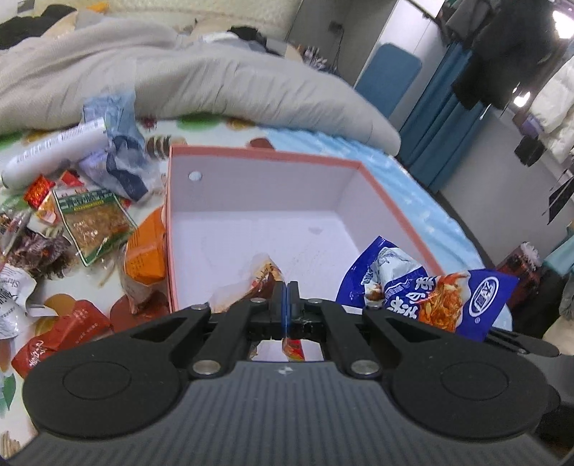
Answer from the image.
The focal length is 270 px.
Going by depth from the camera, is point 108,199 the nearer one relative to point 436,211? Yep
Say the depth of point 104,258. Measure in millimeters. 289 mm
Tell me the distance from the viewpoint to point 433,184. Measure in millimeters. 2068 mm
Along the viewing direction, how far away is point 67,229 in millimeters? 266 mm
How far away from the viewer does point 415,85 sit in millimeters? 1827 mm
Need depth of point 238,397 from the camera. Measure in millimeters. 49 mm
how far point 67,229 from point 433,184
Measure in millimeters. 2407 mm
